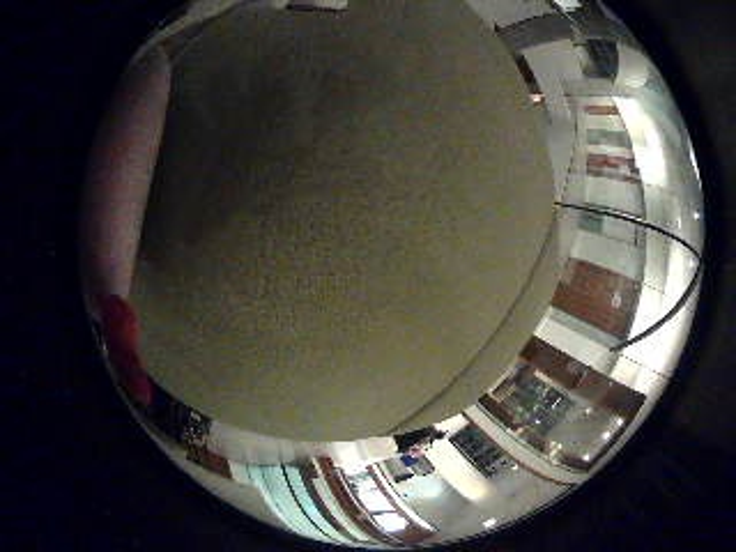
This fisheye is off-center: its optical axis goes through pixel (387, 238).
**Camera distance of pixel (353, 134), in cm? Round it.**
9 cm

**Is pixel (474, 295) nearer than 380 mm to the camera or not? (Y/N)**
Y

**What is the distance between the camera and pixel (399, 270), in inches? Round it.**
5 in

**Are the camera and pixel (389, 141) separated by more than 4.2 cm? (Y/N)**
Y

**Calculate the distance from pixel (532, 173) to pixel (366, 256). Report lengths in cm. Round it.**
27 cm

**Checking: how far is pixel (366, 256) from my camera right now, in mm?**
116 mm

